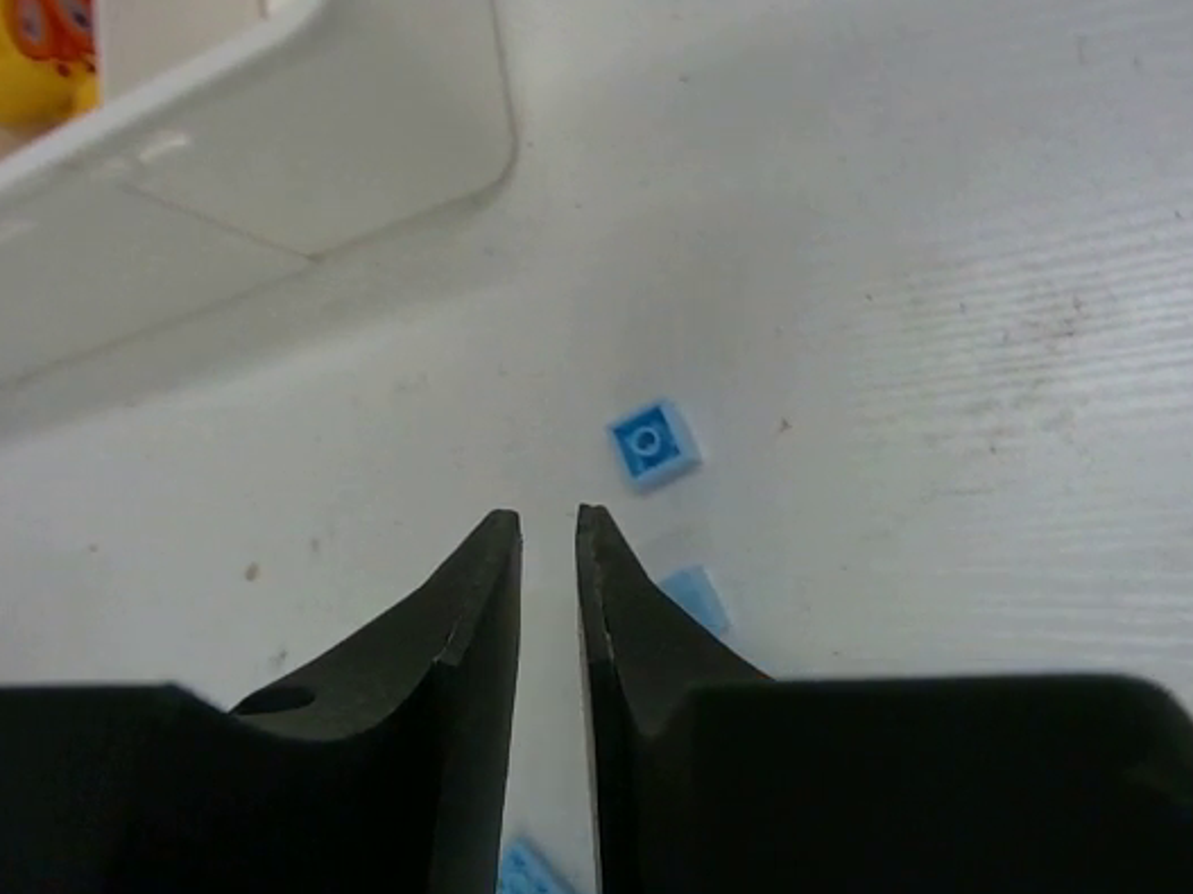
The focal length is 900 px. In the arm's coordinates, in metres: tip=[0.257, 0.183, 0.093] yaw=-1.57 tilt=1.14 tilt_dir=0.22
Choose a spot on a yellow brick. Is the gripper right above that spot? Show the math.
Yellow brick: pixel (19, 35)
Going straight down, the gripper lands at: (685, 552)
Offset right in the image ≈ -0.176 m
Offset up in the image ≈ 0.153 m
Image right, in the arm's axes = (cos(yaw), sin(yaw)) = (cos(-1.57), sin(-1.57)) = (0.001, -1.000)
Image up, in the arm's axes = (-sin(yaw), cos(yaw)) = (1.000, 0.001)
Move = offset right * image right + offset up * image up = -0.176 * (0.001, -1.000) + 0.153 * (1.000, 0.001) = (0.153, 0.176) m
Goal = tip + move = (0.257, 0.183) + (0.153, 0.176) = (0.410, 0.359) m
Length of the move = sqrt(0.153^2 + 0.176^2) = 0.233 m
Lined up (within 0.02 m)? 0.233 >= 0.02, so no
